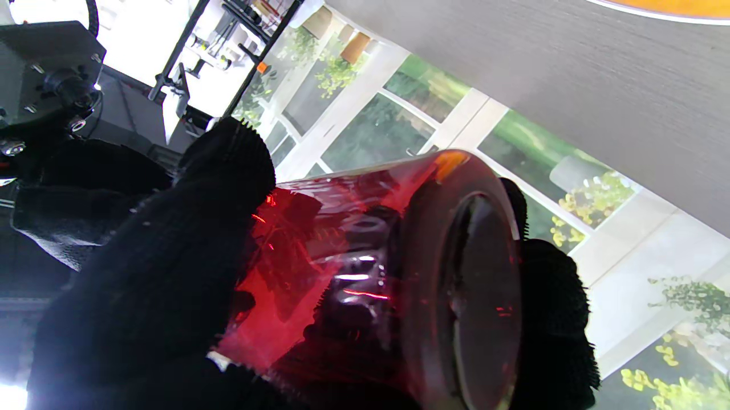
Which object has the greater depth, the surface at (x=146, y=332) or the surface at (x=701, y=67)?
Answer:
The surface at (x=701, y=67), by depth.
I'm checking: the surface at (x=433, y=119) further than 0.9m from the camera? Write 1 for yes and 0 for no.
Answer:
0
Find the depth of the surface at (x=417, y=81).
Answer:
Close to 0.635m.
